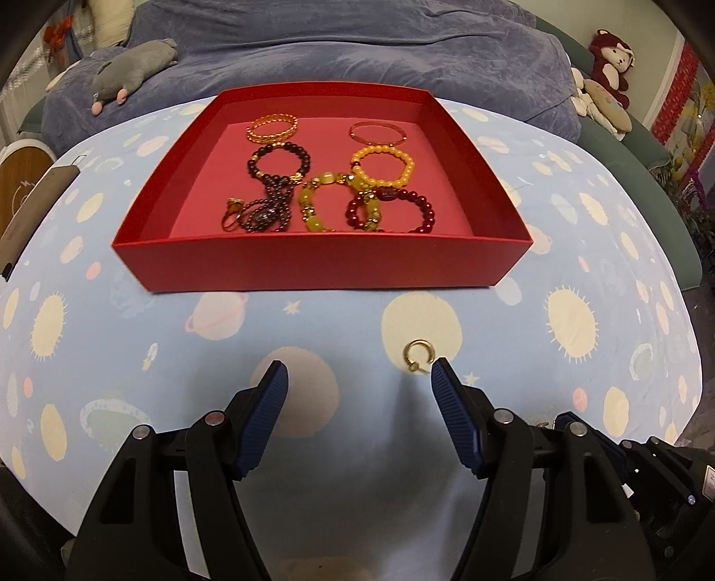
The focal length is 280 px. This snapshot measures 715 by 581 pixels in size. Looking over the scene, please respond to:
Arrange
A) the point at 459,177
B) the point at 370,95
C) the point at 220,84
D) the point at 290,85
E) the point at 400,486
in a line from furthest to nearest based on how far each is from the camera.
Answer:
1. the point at 220,84
2. the point at 370,95
3. the point at 290,85
4. the point at 459,177
5. the point at 400,486

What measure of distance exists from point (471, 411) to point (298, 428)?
85mm

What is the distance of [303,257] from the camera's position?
0.435ft

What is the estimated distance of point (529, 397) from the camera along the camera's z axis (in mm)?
141

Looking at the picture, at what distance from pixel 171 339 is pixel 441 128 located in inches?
11.50

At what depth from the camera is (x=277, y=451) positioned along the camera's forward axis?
115 millimetres

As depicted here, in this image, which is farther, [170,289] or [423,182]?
[423,182]

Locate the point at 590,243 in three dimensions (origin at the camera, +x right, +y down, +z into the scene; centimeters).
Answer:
(26.7, -5.4, 22.7)

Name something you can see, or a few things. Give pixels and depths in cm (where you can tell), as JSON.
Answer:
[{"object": "red tray", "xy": [313, 264], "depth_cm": 13.8}, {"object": "blue blanket", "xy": [358, 49]}, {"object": "grey plush toy", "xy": [130, 67]}, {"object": "gold hoop earring", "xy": [418, 355]}, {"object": "brown flat case", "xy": [27, 219]}]

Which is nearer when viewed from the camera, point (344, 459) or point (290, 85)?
point (344, 459)

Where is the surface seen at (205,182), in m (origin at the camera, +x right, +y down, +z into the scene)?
(-0.135, -0.096, 0.204)

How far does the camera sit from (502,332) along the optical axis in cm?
16.4

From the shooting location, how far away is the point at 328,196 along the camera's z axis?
0.204 metres

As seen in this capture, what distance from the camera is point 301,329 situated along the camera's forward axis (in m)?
0.150

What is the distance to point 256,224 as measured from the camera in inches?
7.02

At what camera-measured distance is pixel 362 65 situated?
617 millimetres

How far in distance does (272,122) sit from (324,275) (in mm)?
235

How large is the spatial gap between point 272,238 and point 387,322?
8.1 centimetres
